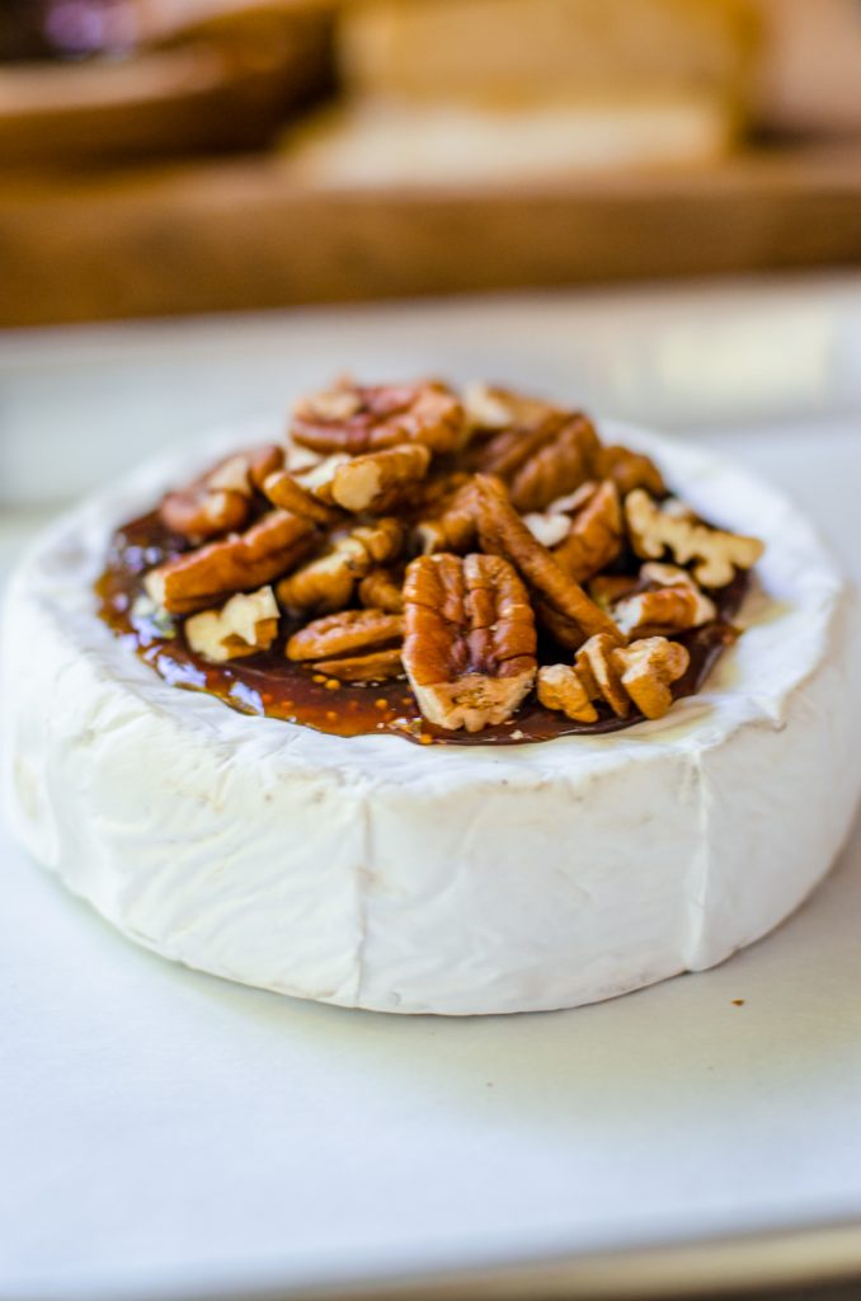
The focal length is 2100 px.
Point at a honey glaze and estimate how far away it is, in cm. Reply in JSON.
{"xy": [325, 694], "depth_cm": 26.8}
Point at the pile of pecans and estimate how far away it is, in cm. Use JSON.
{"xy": [447, 557], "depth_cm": 27.6}
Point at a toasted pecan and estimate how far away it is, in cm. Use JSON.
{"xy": [467, 639], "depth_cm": 26.6}
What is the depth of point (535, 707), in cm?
26.3
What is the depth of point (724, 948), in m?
0.268
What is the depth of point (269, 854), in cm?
25.5
